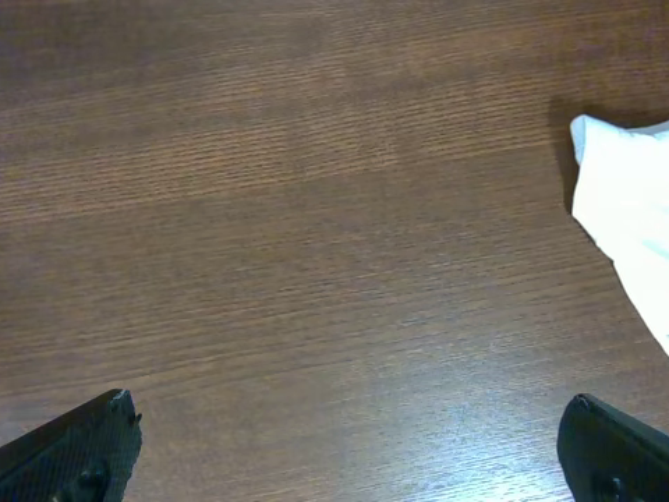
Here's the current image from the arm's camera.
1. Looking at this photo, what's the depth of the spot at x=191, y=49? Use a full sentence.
From the viewpoint of this photo, the spot at x=191, y=49 is 25.6 centimeters away.
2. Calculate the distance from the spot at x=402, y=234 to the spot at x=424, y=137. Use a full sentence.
Measured point to point, the spot at x=402, y=234 and the spot at x=424, y=137 are 5.9 centimeters apart.
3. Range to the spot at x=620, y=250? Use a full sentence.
The spot at x=620, y=250 has a depth from the camera of 26.7 centimeters.
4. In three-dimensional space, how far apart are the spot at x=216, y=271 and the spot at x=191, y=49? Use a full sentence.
The estimated distance from the spot at x=191, y=49 to the spot at x=216, y=271 is 12.6 centimeters.
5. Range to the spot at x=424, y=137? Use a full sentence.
The distance between the lens and the spot at x=424, y=137 is 26.3 centimeters.
